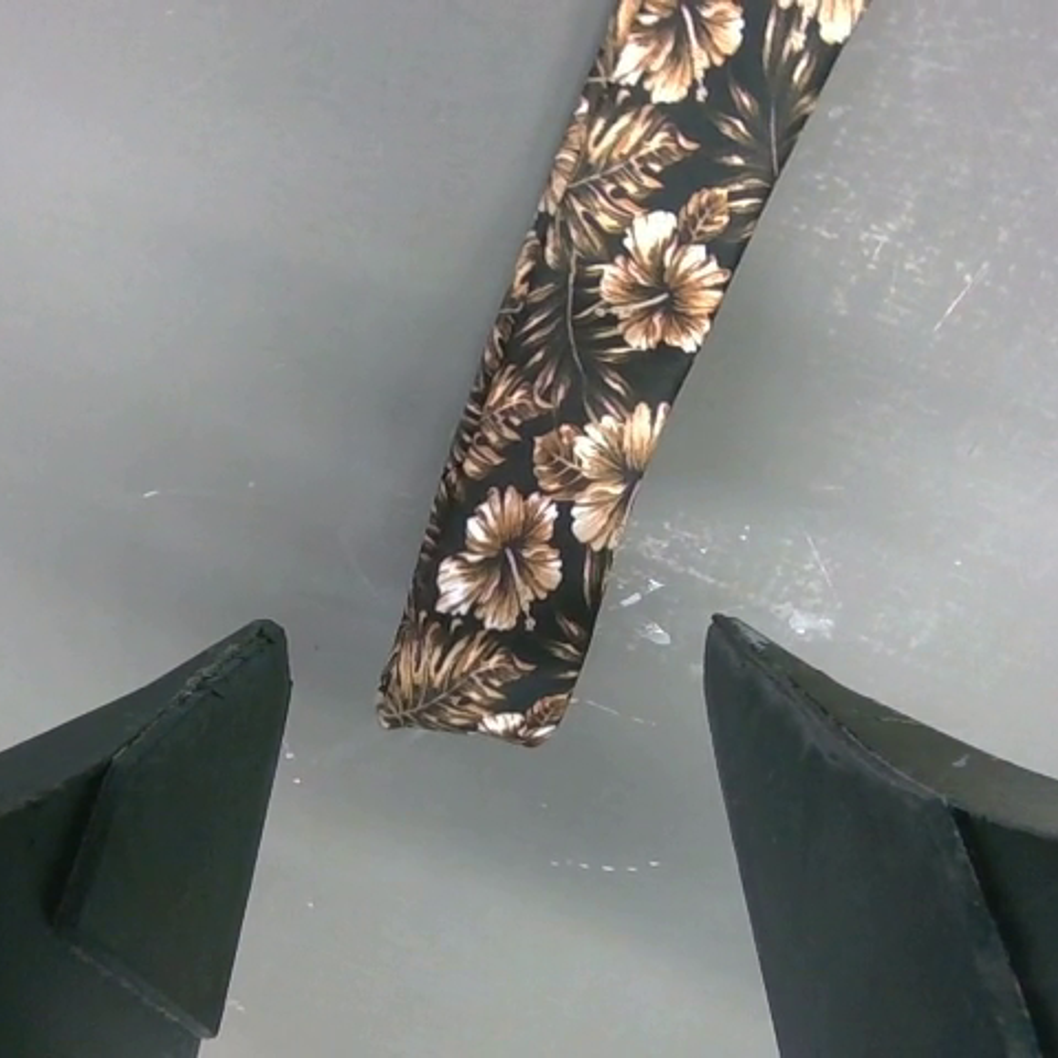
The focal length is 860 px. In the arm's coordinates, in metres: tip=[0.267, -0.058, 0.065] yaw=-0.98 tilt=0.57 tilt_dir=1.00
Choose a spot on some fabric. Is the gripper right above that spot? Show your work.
Fabric: pixel (699, 98)
Going straight down, the gripper lands at: (492, 641)
Gap right in the image ≈ 0.027 m
Gap up in the image ≈ 0.088 m
Image right, in the arm's axes = (cos(yaw), sin(yaw)) = (cos(-0.98), sin(-0.98)) = (0.557, -0.830)
Image up, in the arm's axes = (-sin(yaw), cos(yaw)) = (0.830, 0.557)
Move = gap right × image right + gap up × image up = 0.027 × (0.557, -0.830) + 0.088 × (0.830, 0.557) = (0.088, 0.027) m
Target = tip + move = (0.267, -0.058) + (0.088, 0.027) = (0.355, -0.031) m
Length of the move = √(0.088² + 0.027²) = 0.092 m
Lined up (within 0.02 m)? 0.092 ≥ 0.02, so no
